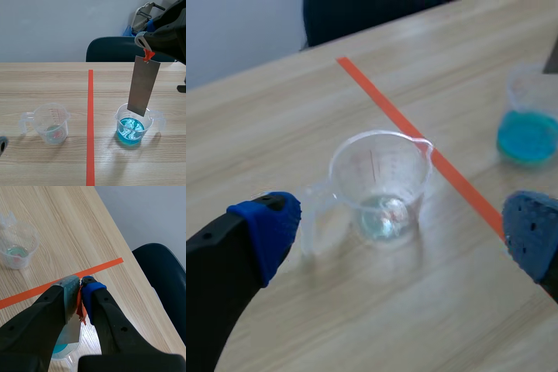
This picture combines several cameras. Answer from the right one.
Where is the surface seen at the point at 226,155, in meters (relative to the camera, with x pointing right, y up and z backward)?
(-0.199, 0.042, -0.418)

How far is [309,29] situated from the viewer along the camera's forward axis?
1.948ft

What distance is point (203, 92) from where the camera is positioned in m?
0.508

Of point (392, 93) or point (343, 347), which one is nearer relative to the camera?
point (343, 347)

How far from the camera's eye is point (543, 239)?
0.313 feet

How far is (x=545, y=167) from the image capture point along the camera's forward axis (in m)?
0.373

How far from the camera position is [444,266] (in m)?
0.306

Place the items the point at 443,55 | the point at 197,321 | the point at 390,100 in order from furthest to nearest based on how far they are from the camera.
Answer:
the point at 443,55 → the point at 390,100 → the point at 197,321

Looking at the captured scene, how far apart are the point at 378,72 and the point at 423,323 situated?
0.401 m

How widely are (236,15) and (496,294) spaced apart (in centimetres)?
128.1

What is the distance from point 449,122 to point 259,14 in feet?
3.967

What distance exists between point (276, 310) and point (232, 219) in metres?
0.237

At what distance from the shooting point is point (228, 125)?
1.492 feet

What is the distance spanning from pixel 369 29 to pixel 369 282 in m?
0.539

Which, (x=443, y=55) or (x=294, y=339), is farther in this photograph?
(x=443, y=55)

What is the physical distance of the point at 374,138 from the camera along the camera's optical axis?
0.304 meters

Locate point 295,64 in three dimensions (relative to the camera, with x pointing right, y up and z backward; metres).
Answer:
(-0.135, 0.215, -0.544)

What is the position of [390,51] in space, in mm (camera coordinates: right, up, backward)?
(33, 243, -553)

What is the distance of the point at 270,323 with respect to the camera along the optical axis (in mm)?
283

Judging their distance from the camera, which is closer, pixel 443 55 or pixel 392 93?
pixel 392 93

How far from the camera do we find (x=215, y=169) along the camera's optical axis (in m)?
0.402

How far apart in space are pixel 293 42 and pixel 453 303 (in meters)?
1.653

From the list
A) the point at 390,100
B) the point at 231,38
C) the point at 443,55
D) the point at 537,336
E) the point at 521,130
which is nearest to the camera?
the point at 537,336
